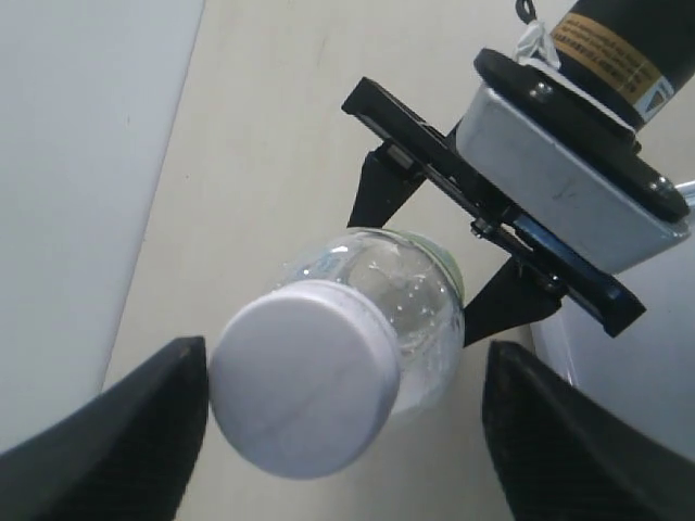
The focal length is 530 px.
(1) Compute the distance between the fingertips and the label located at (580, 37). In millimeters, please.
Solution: 167 mm
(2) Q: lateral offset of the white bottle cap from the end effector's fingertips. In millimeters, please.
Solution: Left by 9 mm
